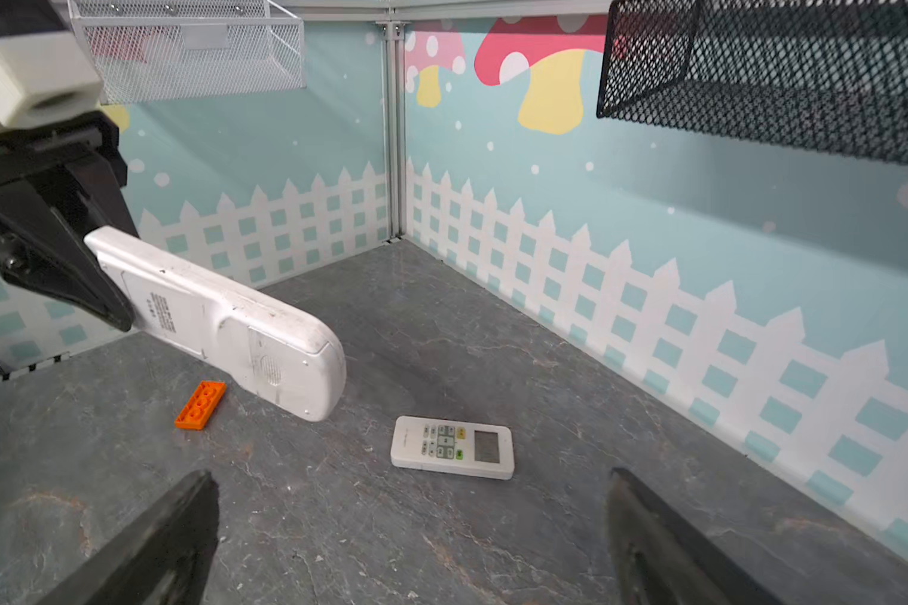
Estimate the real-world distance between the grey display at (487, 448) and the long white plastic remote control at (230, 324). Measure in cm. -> 34.3 centimetres
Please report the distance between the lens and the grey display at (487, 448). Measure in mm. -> 438 millimetres
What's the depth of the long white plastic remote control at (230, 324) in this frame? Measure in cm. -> 18.4 centimetres
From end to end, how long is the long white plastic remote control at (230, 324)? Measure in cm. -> 13.9 centimetres
